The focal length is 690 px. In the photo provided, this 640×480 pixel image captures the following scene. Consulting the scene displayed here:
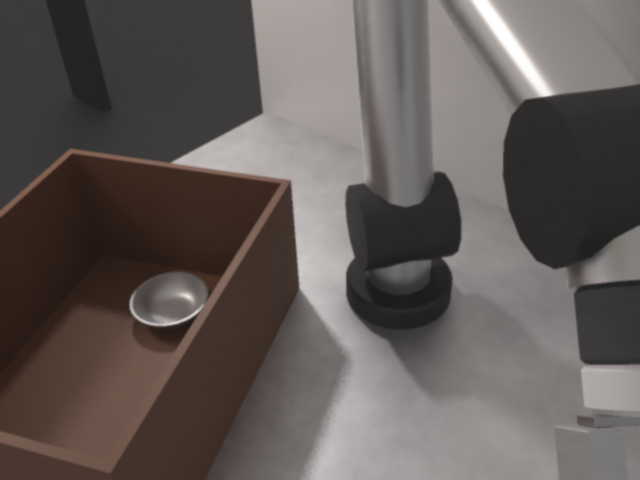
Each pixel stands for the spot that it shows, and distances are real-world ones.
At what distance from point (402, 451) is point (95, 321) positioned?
1.374 feet

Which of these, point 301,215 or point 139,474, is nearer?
point 139,474

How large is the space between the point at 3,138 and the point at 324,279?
2118 mm

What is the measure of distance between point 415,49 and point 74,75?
2.360 metres

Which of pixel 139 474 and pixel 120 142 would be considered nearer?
pixel 139 474

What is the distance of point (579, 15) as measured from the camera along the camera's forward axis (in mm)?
440

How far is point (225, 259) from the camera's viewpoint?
90.2 cm

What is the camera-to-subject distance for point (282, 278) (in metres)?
0.827

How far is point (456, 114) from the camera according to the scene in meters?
0.999

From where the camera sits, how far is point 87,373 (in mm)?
800

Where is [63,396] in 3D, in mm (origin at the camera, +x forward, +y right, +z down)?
(775, -290, 177)

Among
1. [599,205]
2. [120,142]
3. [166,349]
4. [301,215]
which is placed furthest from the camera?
[120,142]

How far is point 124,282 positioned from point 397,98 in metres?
0.451

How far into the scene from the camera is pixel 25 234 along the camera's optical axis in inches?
31.86

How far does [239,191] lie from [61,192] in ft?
0.758

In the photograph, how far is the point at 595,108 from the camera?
14.79 inches

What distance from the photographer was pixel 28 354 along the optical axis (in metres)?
0.828

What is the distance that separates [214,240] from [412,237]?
10.52 inches

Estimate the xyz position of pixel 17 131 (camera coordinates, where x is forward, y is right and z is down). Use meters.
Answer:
(2.641, -1.164, -0.417)

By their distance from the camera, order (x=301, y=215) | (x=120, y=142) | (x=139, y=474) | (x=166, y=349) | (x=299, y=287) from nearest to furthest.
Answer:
(x=139, y=474) → (x=166, y=349) → (x=299, y=287) → (x=301, y=215) → (x=120, y=142)

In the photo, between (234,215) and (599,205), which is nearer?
(599,205)

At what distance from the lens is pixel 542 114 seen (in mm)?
392

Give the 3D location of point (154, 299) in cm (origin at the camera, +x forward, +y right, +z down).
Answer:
(88.5, -21.3, 7.7)
